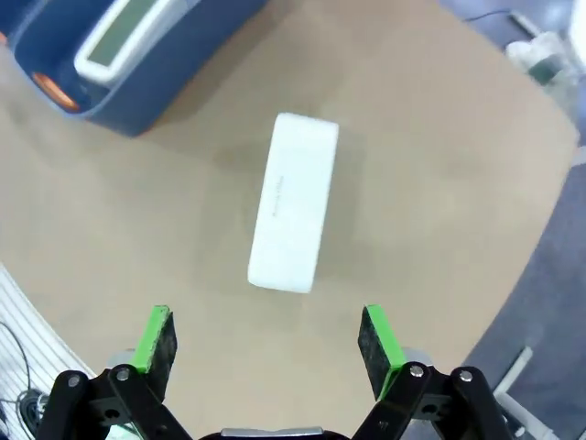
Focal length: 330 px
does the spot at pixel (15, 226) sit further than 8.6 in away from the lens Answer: Yes.
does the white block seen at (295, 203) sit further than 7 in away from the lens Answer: Yes.
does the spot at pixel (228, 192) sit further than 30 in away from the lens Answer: No.
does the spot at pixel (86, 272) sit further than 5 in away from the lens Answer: Yes.
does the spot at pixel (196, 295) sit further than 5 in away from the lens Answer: Yes.
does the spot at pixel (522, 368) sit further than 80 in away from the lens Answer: No.
